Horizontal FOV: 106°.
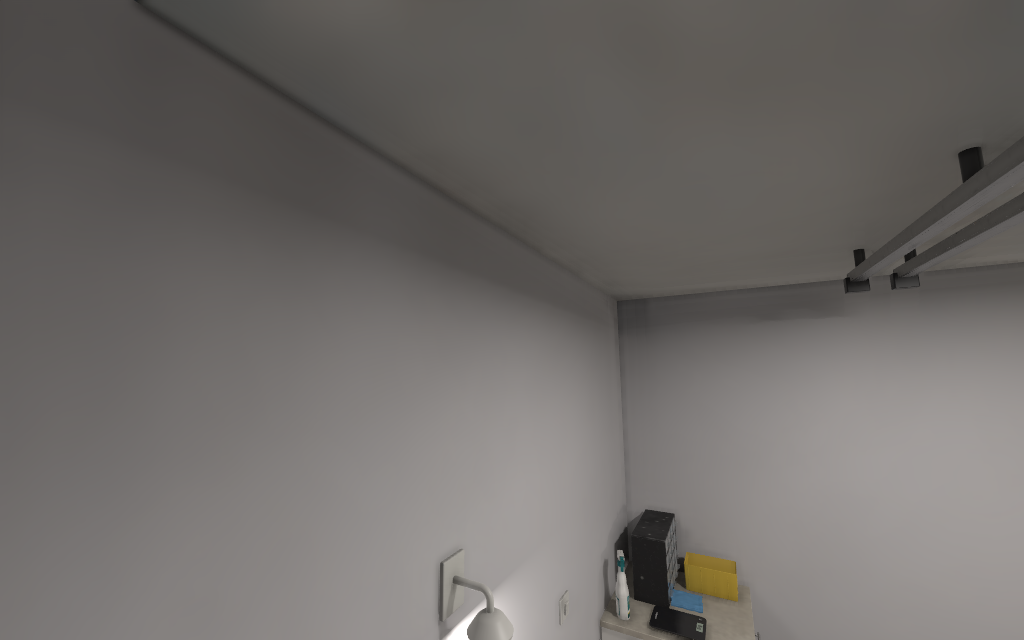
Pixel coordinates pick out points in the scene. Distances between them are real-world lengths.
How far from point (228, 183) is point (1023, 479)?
285.8 cm

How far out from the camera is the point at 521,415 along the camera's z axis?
123.9cm

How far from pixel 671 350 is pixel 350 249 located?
2052 millimetres

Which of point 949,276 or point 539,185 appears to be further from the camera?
point 949,276

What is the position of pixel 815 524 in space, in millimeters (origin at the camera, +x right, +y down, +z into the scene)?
(1495, 1007, 1900)

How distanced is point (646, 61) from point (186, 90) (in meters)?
0.62

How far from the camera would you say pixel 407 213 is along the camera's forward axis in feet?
2.77

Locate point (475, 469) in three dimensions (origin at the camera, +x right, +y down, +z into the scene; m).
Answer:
(-0.094, 0.387, 0.997)

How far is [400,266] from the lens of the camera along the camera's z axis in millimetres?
814

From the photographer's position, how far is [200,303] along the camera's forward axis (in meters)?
0.50

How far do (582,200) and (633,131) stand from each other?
0.30 meters

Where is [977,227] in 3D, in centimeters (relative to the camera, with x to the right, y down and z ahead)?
(119.6, -23.8, 99.1)

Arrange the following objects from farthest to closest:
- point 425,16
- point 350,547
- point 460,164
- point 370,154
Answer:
1. point 460,164
2. point 370,154
3. point 350,547
4. point 425,16

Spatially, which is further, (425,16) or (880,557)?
(880,557)

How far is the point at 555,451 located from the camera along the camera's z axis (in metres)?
1.46

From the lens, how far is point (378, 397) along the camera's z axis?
738 millimetres

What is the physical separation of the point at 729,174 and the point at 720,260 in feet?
2.61

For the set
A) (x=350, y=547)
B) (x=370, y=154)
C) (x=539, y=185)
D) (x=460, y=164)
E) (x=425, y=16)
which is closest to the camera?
(x=425, y=16)

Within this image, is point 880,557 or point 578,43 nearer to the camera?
point 578,43

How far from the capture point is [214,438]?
49.9cm

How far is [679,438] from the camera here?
2232 millimetres

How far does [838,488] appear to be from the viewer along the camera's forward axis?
187.4cm

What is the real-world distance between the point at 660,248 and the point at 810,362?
4.030 ft
